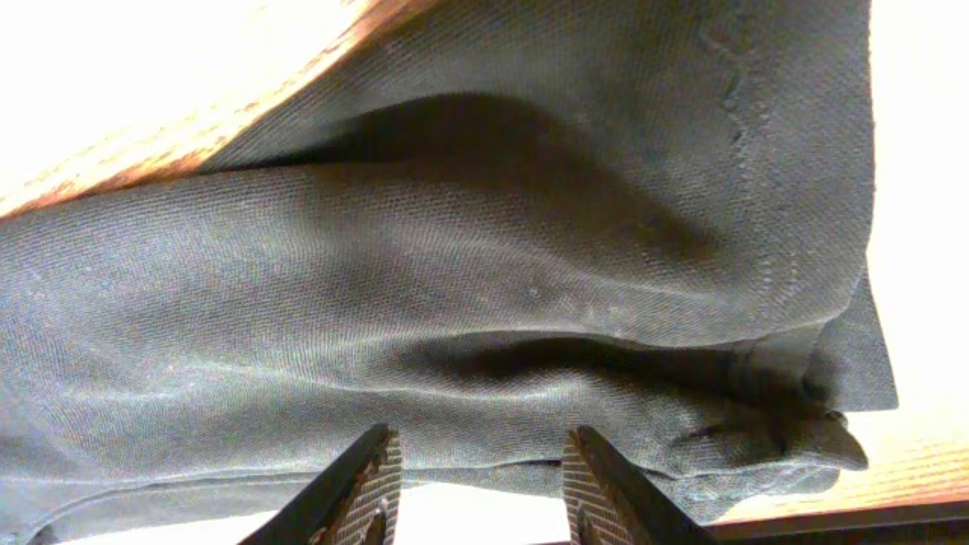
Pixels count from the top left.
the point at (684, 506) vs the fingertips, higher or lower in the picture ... lower
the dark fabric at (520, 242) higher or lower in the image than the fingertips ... higher
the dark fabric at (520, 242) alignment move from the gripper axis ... right 0.008 meters; up 0.034 meters
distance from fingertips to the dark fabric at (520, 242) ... 0.042 meters
